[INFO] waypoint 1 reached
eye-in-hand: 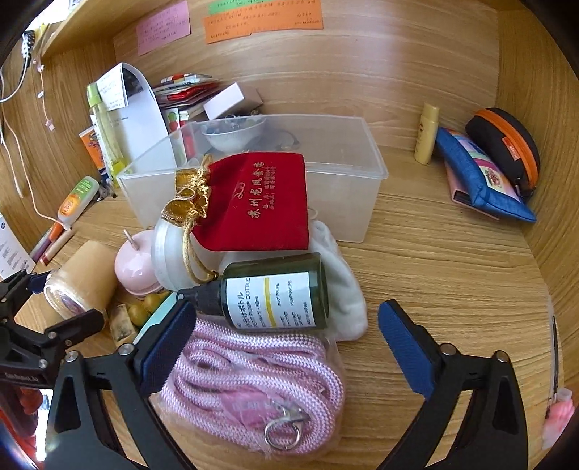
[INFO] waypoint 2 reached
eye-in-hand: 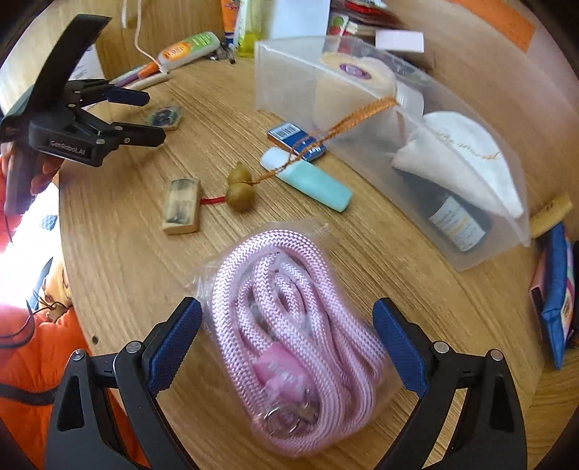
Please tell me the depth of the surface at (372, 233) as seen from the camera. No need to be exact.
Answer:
~15 cm
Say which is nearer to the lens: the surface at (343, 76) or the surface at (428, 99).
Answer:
the surface at (343, 76)
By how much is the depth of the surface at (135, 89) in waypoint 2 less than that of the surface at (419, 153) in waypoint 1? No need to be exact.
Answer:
8 cm
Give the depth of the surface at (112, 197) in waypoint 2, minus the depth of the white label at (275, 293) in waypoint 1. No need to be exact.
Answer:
4 cm
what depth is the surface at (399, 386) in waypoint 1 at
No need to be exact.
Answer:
~11 cm
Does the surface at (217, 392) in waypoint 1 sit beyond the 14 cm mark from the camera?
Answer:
no
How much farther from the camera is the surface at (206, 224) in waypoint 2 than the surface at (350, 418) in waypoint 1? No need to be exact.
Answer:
4 cm
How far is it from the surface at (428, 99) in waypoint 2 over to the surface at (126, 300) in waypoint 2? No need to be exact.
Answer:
~35 cm
